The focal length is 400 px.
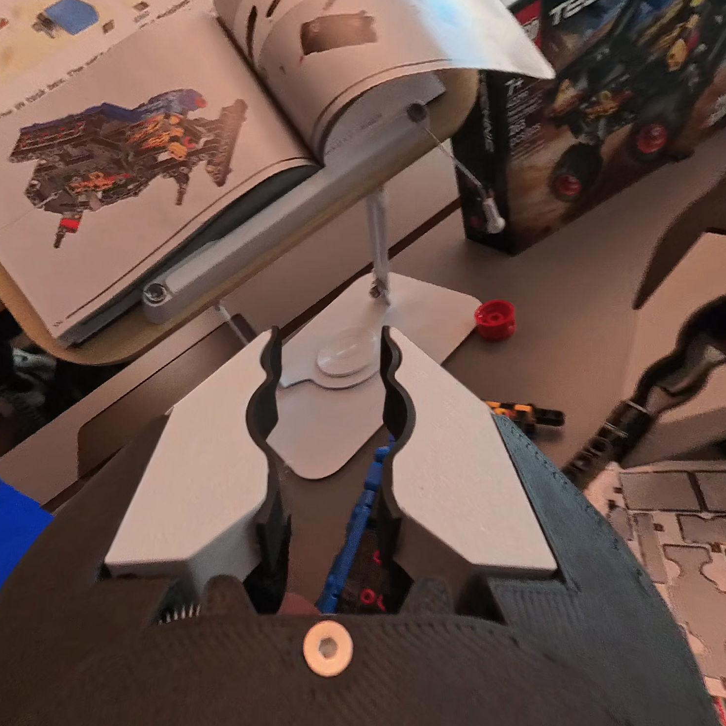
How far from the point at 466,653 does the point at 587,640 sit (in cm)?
1.9

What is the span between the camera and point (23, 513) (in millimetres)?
296

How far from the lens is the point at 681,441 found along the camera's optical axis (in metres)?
0.164

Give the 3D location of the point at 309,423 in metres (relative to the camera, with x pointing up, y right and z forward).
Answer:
(-0.054, -0.050, 0.346)

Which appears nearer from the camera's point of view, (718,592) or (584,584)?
(584,584)

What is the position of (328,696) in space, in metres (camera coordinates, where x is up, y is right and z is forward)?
(-0.038, -0.004, 0.044)

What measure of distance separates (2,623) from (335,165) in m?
0.243

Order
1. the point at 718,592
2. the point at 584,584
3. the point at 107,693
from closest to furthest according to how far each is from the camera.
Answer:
the point at 107,693, the point at 584,584, the point at 718,592

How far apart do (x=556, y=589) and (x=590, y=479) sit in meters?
0.114

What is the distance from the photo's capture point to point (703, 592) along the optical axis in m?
0.198

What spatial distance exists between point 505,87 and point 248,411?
1.067 feet

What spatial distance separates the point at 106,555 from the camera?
5.9 centimetres

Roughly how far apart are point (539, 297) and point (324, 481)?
0.790ft

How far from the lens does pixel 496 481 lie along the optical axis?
0.257 feet

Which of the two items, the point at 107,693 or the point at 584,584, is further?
the point at 584,584

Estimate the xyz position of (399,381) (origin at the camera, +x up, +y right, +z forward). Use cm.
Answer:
(-0.5, 0.9, 10.5)

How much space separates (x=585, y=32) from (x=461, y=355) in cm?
24.7

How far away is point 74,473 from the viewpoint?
41.9 centimetres

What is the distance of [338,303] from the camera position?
1.473ft

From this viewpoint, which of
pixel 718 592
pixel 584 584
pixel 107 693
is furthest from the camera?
pixel 718 592

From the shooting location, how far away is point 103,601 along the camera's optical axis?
0.175 ft

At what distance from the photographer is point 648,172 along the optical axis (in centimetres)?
41.3

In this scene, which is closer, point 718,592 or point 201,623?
point 201,623
